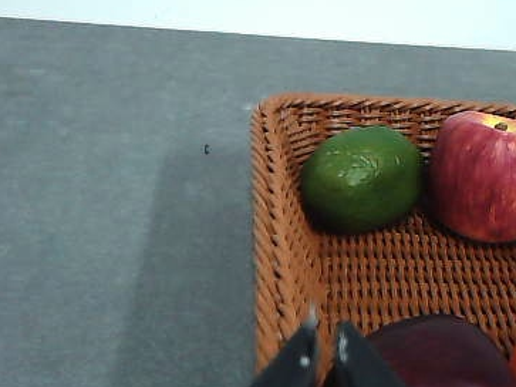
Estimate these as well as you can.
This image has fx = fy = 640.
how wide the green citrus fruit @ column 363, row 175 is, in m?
0.069 m
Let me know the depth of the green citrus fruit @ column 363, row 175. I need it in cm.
34.3 cm
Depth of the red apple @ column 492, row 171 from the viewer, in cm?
34.0 cm
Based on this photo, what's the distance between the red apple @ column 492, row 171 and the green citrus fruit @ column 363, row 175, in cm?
6.8 cm
